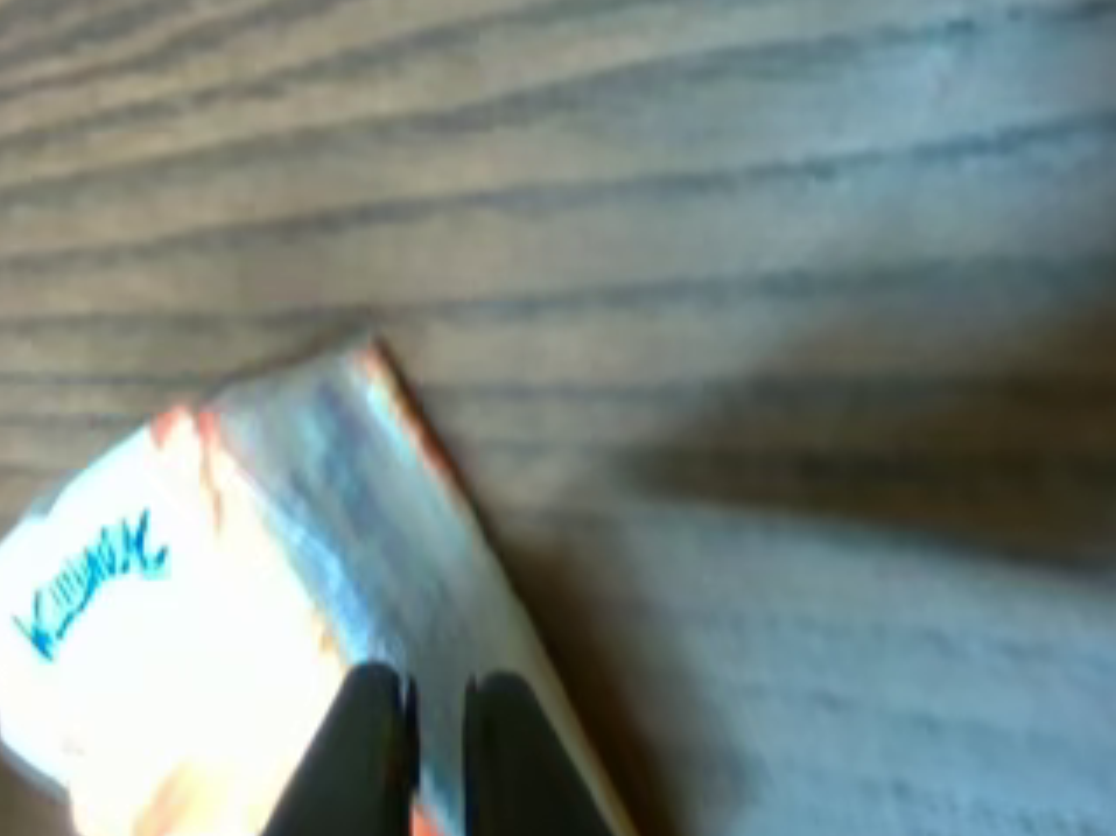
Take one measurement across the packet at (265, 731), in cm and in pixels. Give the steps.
Actual size: about 5.2 cm
Edges: (76, 828), (516, 605)
Apparent size = sqrt((516 - 76)^2 + (828 - 605)^2) = 493 px
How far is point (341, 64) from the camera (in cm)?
11.5
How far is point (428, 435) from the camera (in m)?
0.123
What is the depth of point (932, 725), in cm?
10.3
